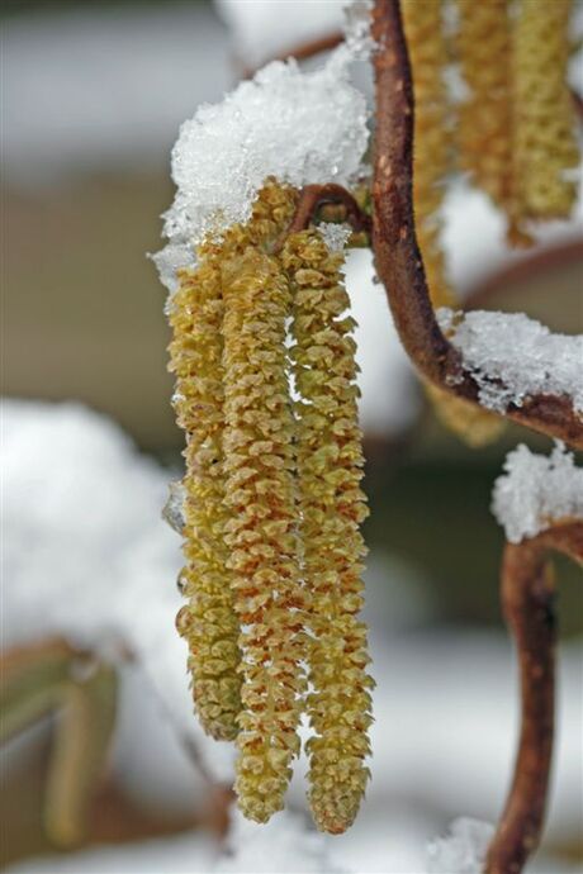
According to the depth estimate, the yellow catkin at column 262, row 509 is 16.1 centimetres from the camera.
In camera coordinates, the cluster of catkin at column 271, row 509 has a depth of 16.2 centimetres.
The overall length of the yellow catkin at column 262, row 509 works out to 4.8 centimetres.
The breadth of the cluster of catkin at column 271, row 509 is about 1.4 centimetres.
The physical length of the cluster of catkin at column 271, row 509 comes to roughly 5.1 centimetres.
